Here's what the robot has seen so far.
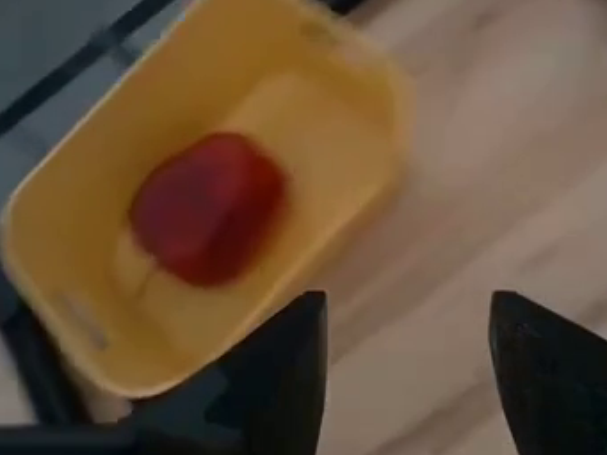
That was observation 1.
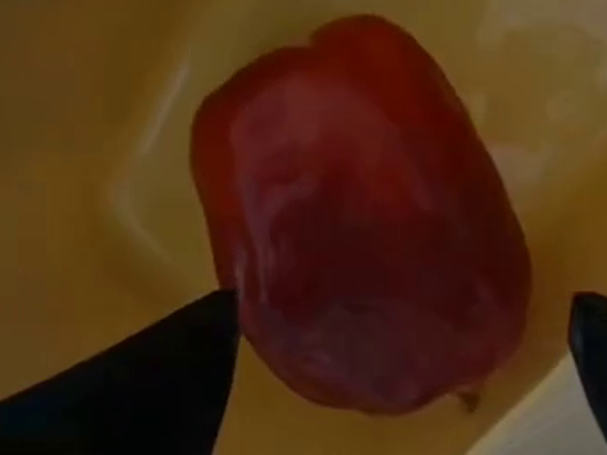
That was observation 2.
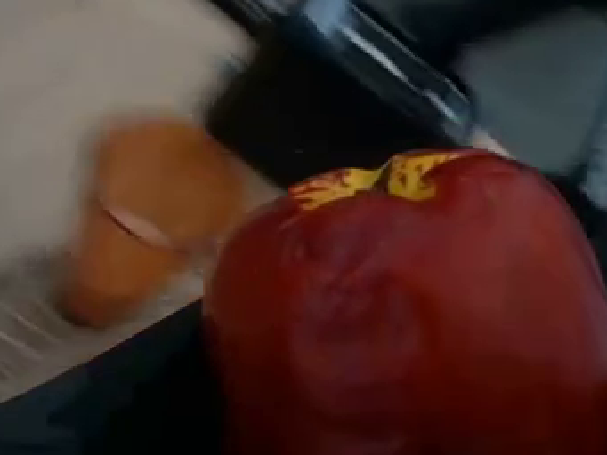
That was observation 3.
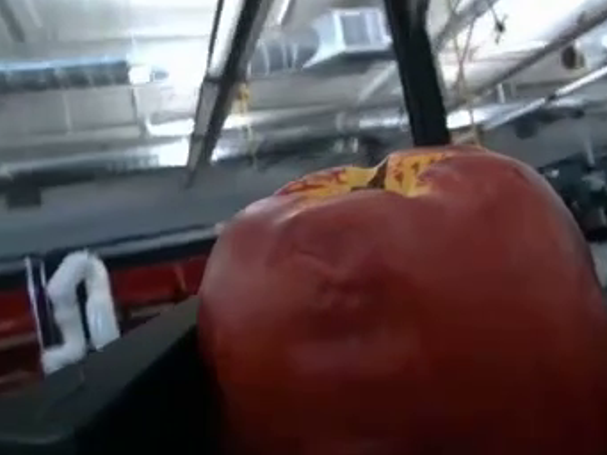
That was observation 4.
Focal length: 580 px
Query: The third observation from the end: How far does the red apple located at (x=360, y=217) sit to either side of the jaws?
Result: Left 1.1 centimeters
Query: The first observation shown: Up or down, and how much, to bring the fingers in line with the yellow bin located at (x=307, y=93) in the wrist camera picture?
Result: Up 0.9 centimeters
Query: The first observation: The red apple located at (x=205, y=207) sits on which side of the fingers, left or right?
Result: Left
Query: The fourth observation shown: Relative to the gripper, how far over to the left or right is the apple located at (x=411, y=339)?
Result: Left 0.4 centimeters
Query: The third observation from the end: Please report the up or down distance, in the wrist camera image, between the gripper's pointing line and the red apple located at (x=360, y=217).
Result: Up 2.2 centimeters
